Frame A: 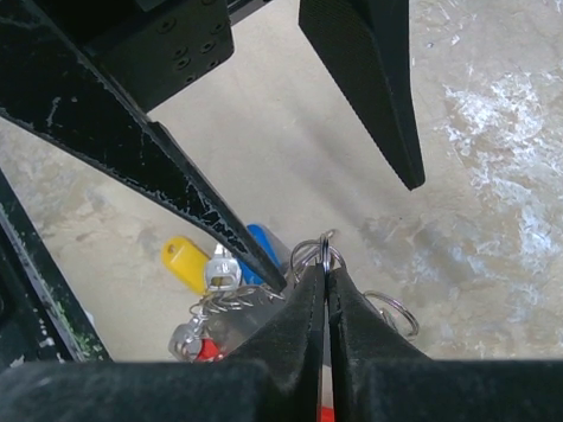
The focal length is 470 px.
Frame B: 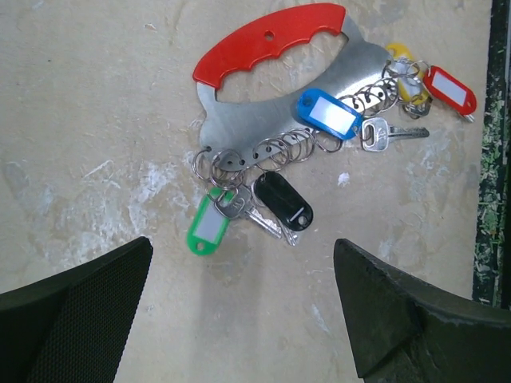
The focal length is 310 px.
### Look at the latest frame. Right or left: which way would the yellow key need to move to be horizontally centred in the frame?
left

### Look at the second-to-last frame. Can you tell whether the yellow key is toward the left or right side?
left

